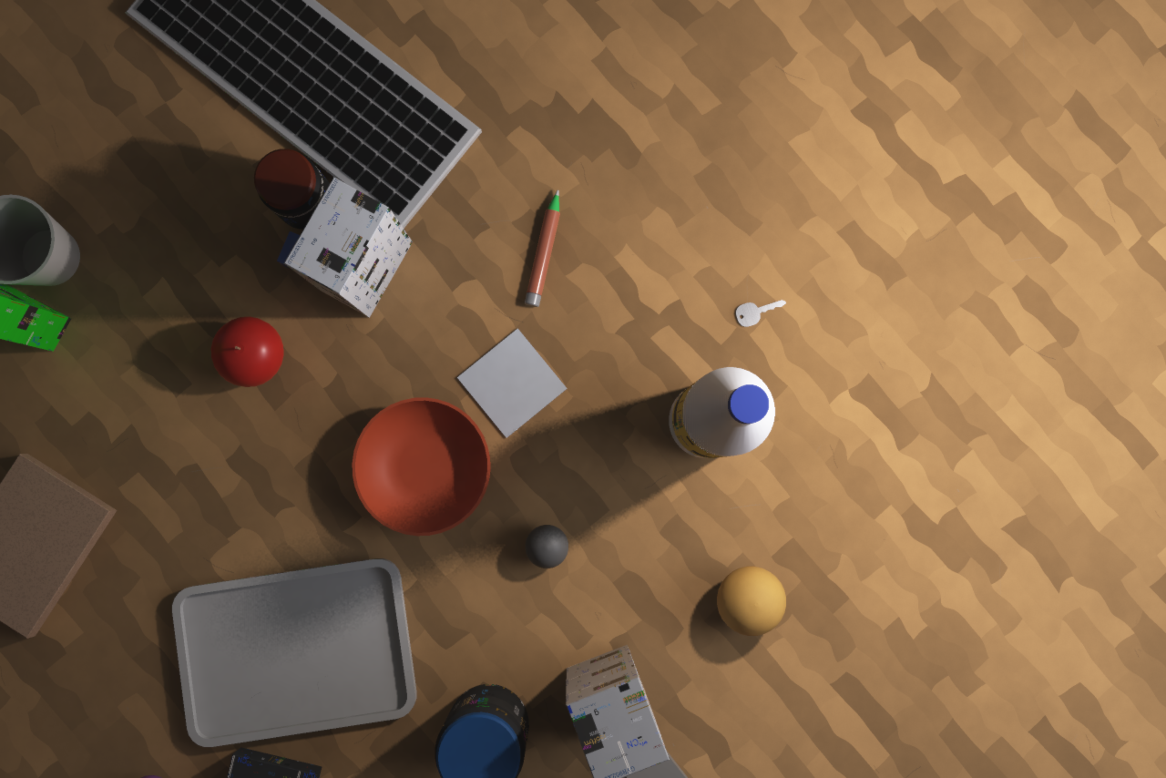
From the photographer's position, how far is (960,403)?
4.118 ft

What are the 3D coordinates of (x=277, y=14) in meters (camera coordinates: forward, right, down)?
(1.257, -0.309, -0.379)

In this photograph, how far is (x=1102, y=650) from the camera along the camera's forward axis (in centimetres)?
124.0

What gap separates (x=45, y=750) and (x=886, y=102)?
1062mm

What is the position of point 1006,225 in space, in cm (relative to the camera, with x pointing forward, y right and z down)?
(126.8, 43.1, -16.7)

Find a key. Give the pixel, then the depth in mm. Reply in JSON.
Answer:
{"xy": [753, 312], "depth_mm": 1255}

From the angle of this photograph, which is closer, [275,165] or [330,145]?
[275,165]

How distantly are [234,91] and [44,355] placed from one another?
12.88 inches

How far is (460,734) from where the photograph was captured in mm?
1082

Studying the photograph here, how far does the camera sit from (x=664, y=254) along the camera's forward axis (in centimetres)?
126.2

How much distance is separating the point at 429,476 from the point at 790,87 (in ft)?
1.773

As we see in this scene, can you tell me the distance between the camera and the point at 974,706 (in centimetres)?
123.4

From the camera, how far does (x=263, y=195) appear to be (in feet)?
3.806

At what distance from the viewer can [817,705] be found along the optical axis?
4.045ft

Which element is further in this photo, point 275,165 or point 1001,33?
point 1001,33

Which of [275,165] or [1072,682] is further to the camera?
[1072,682]

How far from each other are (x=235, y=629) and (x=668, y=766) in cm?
44.5

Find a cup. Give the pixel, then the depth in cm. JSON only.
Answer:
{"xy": [34, 245], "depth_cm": 125.2}

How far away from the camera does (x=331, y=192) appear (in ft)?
3.599
